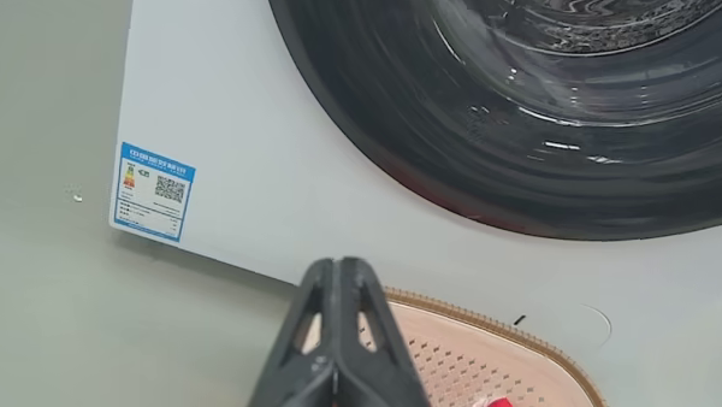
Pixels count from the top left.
<question>Would pixel (714, 289) be farther from the viewpoint than pixel (649, 77)? Write 1 for yes and 0 for no.</question>
<answer>1</answer>
<question>Estimate the distance between the camera and pixel (492, 360).</question>
<answer>0.539 m</answer>
<question>How much depth separates pixel (607, 351) from pixel (16, 71)?</question>
<answer>0.111 m</answer>
<question>What depth does the camera see pixel (549, 254) at?</question>
<answer>0.566 m</answer>
<question>Roughly how far is pixel (714, 289) from pixel (492, 360) in the actual scene?</question>
<answer>0.233 m</answer>
<question>what depth is pixel (170, 235) at</question>
<answer>0.606 m</answer>
<question>Pixel (170, 235) from pixel (607, 351), distance?</question>
<answer>0.495 m</answer>
